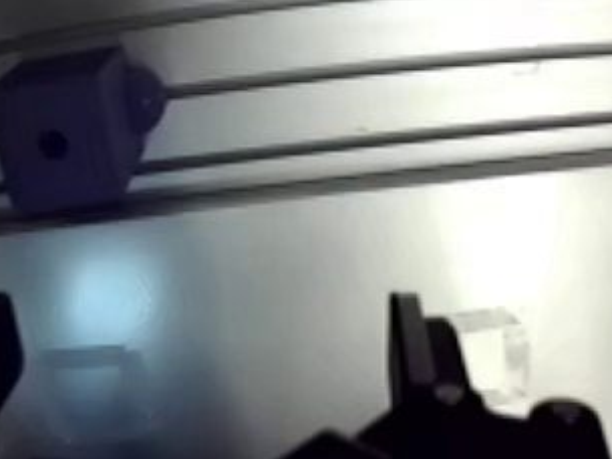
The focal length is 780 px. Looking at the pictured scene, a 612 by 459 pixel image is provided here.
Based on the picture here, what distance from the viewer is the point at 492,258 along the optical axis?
54.2 cm

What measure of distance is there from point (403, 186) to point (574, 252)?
0.14 meters

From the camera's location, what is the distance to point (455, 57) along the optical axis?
0.49 m

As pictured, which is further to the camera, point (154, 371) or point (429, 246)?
point (154, 371)

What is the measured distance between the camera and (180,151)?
0.51 m

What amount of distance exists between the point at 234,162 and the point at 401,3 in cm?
15.4

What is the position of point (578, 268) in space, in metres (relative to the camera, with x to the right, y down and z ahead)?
(0.201, 0.029, 0.546)

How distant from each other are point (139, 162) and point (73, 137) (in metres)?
0.06

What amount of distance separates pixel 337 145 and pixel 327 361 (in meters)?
0.17

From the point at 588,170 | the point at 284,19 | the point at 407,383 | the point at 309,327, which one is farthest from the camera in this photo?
the point at 309,327

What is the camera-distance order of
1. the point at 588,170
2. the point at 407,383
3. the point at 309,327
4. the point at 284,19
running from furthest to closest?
the point at 309,327, the point at 588,170, the point at 284,19, the point at 407,383

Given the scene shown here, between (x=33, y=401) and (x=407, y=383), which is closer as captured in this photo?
(x=407, y=383)

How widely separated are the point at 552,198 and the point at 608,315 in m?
0.12

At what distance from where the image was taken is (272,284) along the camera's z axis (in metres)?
0.55

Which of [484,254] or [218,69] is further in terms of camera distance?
[484,254]

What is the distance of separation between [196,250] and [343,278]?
0.11 metres

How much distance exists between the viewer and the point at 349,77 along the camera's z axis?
19.39 inches

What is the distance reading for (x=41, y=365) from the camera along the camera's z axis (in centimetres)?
58.5

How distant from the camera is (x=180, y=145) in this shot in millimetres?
512

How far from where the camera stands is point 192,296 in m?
0.55

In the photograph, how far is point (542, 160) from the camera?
516mm

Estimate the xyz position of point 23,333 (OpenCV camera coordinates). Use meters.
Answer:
(-0.217, 0.080, 0.562)

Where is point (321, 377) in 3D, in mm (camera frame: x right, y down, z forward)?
(11, 114, 588)
